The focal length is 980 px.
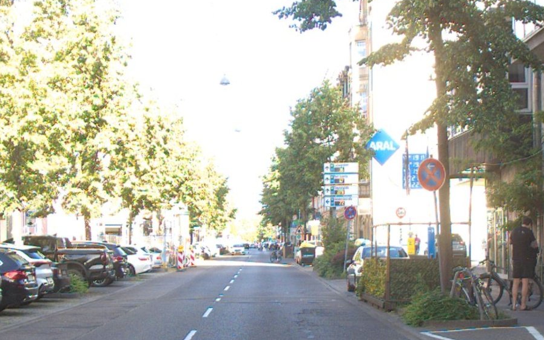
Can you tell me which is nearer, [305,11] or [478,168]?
[305,11]

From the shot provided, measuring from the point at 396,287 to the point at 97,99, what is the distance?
1210cm

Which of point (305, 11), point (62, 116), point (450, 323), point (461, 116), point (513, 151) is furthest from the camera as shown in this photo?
point (62, 116)

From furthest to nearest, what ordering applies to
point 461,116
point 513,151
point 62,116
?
point 62,116
point 513,151
point 461,116

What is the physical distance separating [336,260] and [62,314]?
21016mm

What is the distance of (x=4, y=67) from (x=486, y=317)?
1697cm

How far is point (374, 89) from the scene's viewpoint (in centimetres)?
6453

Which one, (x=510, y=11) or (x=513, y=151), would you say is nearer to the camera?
(x=510, y=11)

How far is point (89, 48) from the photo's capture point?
1152 inches

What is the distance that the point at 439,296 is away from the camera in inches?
702

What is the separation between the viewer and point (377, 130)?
174 feet

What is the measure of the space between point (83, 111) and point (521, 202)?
12.9 meters

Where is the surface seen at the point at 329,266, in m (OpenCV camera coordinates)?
(2.62, 4.20, 44.22)

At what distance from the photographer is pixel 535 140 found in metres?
24.9

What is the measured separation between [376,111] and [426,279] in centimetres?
4555

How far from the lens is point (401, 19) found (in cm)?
1693

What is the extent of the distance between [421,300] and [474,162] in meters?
8.37

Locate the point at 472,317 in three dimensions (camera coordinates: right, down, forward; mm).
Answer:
(3600, 2526, 17425)

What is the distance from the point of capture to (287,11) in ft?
59.9

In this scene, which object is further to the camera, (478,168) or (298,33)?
(478,168)

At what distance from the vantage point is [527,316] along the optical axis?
62.0ft

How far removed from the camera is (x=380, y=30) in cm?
1728

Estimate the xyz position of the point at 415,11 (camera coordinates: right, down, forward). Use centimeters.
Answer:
(238, -251, 1645)
